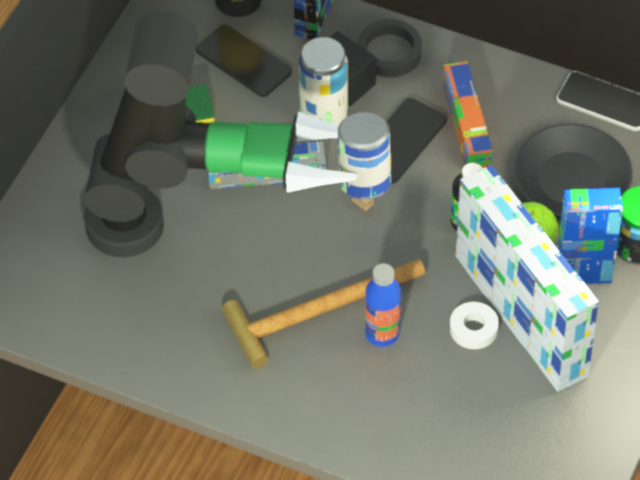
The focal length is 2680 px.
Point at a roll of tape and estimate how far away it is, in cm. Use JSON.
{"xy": [397, 30], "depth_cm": 425.2}
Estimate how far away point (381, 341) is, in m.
3.901
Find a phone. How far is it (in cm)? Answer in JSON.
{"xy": [244, 60], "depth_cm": 422.3}
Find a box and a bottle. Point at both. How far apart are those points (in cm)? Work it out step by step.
Box: pixel (467, 114), depth ≈ 410.8 cm
Bottle: pixel (382, 307), depth ≈ 383.1 cm
Difference in the image plane ≈ 32.0 cm
Depth difference = 410.8 - 383.1 = 27.7 cm
Straight-line distance = √(difference in the image plane² + depth difference²) = √(32.0² + 27.7²) = 42.3 cm
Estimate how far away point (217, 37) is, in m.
4.252
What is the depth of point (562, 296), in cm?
372.8
